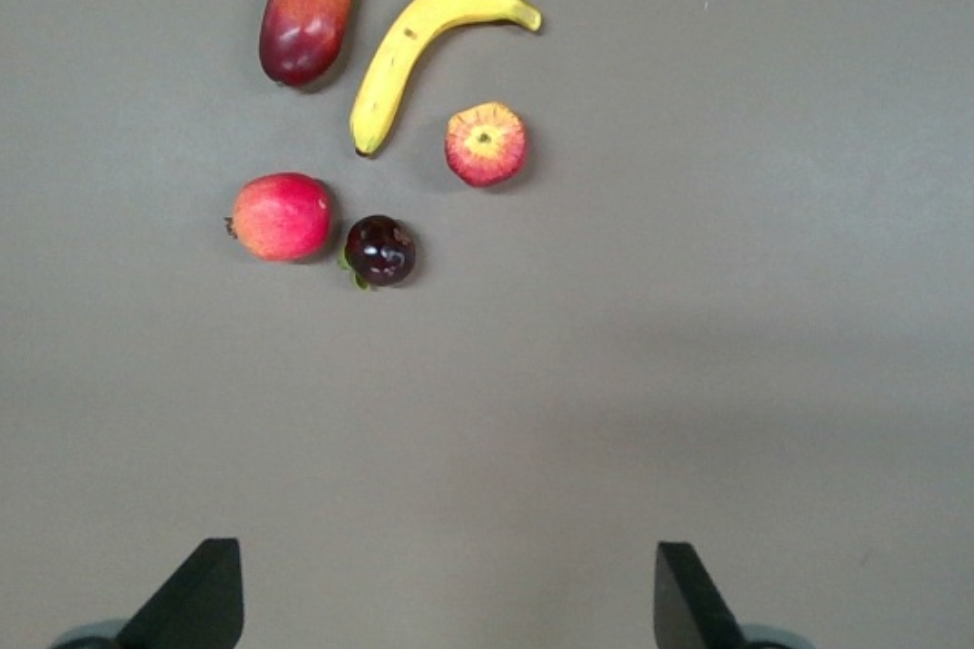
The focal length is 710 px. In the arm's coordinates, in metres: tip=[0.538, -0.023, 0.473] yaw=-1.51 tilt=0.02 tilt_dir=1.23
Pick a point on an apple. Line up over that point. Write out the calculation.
Apple: pixel (487, 142)
Spot straight below the gripper: (490, 337)
Gap right in the image ≈ 0.001 m
Gap up in the image ≈ 0.165 m
Image right, in the arm's axes = (cos(yaw), sin(yaw)) = (cos(-1.51), sin(-1.51)) = (0.061, -0.998)
Image up, in the arm's axes = (-sin(yaw), cos(yaw)) = (0.998, 0.061)
Move = gap right × image right + gap up × image up = 0.001 × (0.061, -0.998) + 0.165 × (0.998, 0.061) = (0.165, 0.009) m
Target = tip + move = (0.538, -0.023) + (0.165, 0.009) = (0.703, -0.014) m
Length of the move = √(0.165² + 0.009²) = 0.165 m
Lined up already (within 0.02 m)? 0.165 ≥ 0.02, so no
